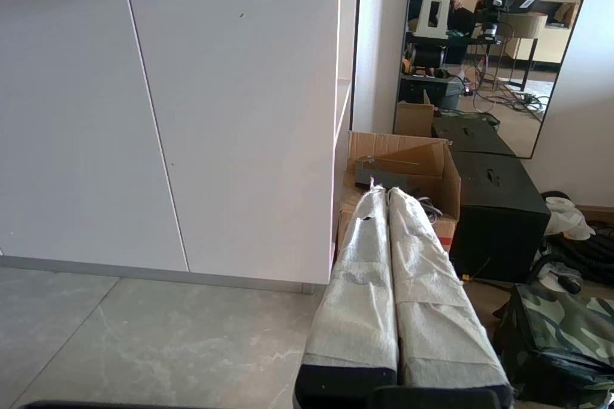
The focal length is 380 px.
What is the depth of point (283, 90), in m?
0.71
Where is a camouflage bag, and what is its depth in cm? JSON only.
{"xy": [592, 360], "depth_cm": 75.2}
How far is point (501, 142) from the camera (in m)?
1.38
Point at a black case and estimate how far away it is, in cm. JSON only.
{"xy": [504, 210], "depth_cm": 104.7}
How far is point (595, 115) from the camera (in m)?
1.31
